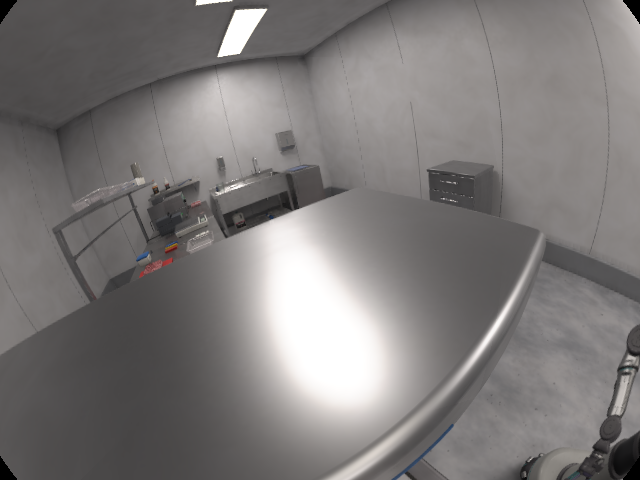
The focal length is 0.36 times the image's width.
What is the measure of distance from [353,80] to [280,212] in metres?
2.536

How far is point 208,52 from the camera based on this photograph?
2.348 m

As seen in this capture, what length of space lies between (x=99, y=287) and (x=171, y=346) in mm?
4218

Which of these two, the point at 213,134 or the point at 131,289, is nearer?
the point at 131,289

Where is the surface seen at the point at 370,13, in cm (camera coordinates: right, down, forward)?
(68.5, -307.3, 203.5)

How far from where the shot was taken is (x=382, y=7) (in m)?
1.848

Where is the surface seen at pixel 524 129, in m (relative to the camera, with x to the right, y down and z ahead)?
(1.922, -1.039, 1.407)

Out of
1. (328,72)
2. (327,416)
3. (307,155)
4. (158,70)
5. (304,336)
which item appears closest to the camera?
(327,416)

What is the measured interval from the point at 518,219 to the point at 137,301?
2828mm

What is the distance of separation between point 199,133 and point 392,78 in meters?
3.038

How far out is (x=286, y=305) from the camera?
138 mm

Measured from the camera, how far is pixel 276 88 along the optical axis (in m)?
3.583

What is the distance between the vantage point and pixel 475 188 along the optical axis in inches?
66.09

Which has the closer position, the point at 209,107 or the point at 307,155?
the point at 209,107

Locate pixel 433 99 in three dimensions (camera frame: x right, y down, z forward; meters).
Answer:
(1.310, -1.622, 2.125)

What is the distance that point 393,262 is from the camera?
0.510ft

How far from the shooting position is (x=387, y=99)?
8.770 feet

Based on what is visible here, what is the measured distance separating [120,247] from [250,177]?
2657 millimetres

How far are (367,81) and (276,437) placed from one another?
3.672 metres

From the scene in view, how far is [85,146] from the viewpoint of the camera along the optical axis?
7.009 ft

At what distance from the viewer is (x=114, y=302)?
0.575 feet

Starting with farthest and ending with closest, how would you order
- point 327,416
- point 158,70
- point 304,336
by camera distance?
point 158,70 → point 304,336 → point 327,416

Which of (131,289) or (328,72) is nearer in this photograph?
(131,289)
